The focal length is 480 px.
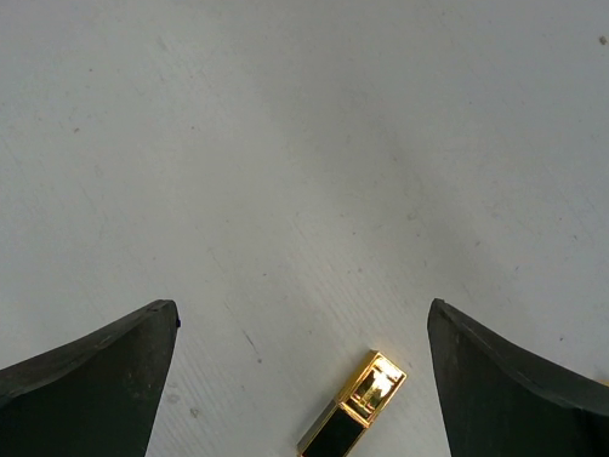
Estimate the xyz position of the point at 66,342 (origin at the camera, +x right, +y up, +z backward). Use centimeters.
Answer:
(-14.2, -6.8, -28.2)

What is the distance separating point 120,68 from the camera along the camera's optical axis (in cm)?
31.7

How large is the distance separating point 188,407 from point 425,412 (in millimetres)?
144

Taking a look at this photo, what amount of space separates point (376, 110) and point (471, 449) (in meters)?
0.25

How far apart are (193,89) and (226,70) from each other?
25 millimetres

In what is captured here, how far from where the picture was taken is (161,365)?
138 mm

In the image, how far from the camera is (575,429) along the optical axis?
0.06m

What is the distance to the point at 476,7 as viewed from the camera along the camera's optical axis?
34.0cm

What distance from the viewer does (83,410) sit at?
93 millimetres

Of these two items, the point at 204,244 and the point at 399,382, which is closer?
the point at 399,382

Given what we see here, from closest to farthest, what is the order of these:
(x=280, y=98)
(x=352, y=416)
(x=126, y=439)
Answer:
1. (x=126, y=439)
2. (x=352, y=416)
3. (x=280, y=98)

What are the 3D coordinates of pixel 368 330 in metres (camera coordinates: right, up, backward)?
(0.040, -0.064, -0.292)

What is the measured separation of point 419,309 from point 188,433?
0.520 feet

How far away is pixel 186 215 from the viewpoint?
300 millimetres

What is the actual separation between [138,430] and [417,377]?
0.21m

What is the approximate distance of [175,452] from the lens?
0.27 meters

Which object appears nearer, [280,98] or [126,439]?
[126,439]

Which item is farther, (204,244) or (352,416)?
(204,244)

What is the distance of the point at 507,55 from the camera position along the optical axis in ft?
1.10

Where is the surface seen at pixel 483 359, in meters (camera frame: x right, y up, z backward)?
(0.039, -0.028, -0.099)

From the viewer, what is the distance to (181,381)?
280mm

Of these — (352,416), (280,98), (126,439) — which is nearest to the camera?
(126,439)

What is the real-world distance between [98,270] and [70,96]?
0.11 m
